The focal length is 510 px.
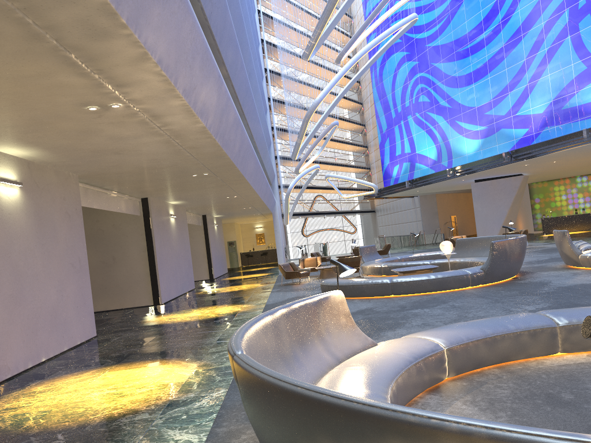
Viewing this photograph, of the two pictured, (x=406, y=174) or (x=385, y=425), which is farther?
(x=406, y=174)

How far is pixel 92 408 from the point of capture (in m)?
5.48

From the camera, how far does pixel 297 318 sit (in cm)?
437

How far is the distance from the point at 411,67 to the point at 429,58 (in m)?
2.28

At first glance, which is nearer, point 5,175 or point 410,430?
point 410,430

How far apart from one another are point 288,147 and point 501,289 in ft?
124

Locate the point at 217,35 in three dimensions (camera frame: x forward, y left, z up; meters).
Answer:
(10.99, 1.67, 4.37)

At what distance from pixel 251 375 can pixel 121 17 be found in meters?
3.23

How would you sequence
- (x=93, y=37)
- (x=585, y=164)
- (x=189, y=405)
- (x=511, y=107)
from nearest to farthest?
(x=93, y=37) < (x=189, y=405) < (x=511, y=107) < (x=585, y=164)

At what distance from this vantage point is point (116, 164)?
10.2 m

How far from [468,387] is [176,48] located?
15.0 ft

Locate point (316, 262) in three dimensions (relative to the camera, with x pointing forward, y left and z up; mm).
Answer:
(20804, -857, -967)

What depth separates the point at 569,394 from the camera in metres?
4.21

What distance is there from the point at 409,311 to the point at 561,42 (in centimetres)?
2080

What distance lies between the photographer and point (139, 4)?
14.2 ft

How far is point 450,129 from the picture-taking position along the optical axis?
108 ft

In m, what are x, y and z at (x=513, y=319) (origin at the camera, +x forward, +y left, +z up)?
(5.41, -2.30, -0.86)

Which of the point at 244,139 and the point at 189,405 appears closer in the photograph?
the point at 189,405

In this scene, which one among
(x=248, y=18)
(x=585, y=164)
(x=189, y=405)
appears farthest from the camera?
(x=585, y=164)

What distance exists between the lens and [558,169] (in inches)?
1261

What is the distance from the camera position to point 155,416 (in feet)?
16.2

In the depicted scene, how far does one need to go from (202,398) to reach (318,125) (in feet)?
82.5

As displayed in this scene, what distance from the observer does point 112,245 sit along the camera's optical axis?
53.3 ft
